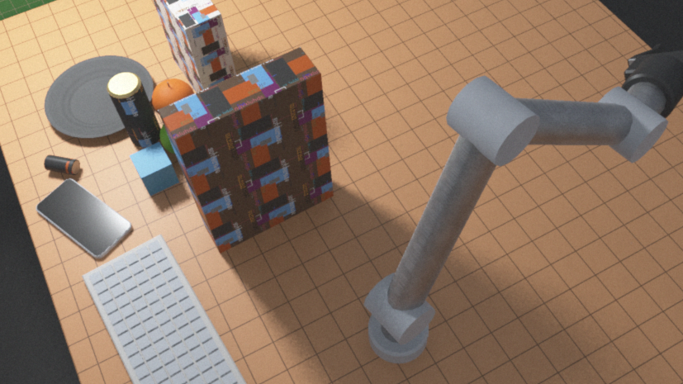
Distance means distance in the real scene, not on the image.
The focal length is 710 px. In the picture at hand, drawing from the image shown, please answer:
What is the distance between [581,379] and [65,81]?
0.99 metres

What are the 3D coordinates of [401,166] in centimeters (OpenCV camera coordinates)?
(9.8, -4.2, 116.1)

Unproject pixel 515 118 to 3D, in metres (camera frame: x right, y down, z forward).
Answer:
(0.167, -0.070, 0.680)

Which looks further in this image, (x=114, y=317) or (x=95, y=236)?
(x=95, y=236)

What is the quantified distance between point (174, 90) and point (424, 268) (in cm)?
57.6

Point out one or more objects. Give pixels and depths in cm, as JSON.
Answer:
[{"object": "plate", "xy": [88, 97], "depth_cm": 126.9}, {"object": "box", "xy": [195, 35], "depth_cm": 109.5}, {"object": "can", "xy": [134, 109], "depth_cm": 112.3}]

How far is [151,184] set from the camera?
1.13 metres

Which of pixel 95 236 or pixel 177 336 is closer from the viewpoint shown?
pixel 177 336

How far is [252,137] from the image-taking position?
921 millimetres

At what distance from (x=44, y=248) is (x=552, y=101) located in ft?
2.60

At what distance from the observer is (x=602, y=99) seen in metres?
0.83

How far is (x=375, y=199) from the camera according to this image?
1128 millimetres

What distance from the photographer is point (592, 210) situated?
1098mm

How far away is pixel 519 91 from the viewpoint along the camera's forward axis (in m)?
1.24

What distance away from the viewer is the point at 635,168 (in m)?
1.14

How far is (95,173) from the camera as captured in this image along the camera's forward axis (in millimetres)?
1182

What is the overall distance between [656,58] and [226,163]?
570mm

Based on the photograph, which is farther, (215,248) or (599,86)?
(599,86)
